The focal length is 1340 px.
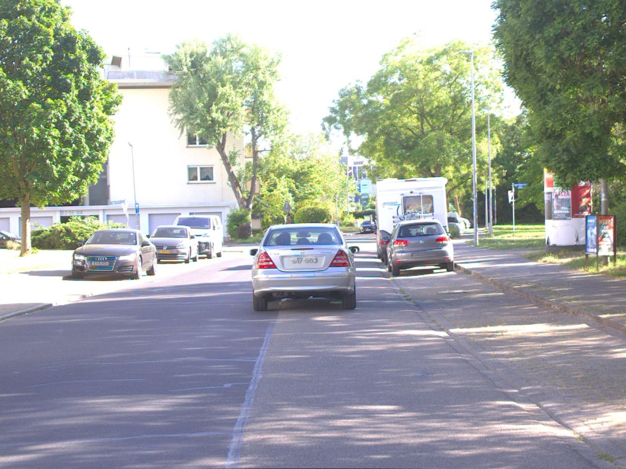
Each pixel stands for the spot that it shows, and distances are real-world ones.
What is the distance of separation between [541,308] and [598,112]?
359cm

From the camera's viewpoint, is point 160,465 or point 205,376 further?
point 205,376

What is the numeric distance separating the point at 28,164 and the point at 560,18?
3457cm

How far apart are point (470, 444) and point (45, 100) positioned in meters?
43.7

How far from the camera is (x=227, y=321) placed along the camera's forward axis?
20.4 m

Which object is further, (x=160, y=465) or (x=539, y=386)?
(x=539, y=386)

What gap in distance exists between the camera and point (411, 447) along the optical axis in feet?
29.9

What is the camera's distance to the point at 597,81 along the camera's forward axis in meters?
23.3

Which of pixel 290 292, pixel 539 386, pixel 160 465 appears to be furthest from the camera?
pixel 290 292

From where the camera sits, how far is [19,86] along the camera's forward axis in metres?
49.5

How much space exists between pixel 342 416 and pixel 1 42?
42524 millimetres

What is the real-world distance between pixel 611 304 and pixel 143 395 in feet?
33.6

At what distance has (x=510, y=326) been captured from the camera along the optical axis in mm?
18559

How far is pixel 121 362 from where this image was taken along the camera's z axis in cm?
1485

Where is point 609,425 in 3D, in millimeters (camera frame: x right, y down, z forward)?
(2205, 1412, 9992)

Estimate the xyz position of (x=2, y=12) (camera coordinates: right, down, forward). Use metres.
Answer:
(-11.79, -8.38, 50.75)

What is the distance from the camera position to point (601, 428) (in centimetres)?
989

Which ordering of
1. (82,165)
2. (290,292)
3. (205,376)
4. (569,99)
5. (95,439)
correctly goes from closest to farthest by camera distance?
1. (95,439)
2. (205,376)
3. (290,292)
4. (569,99)
5. (82,165)

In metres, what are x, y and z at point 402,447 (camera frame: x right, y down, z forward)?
(0.61, 1.45, 9.19)

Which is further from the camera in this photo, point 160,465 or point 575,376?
point 575,376

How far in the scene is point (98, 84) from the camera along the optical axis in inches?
2059

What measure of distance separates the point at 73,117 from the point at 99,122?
1441mm

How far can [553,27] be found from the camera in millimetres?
22266
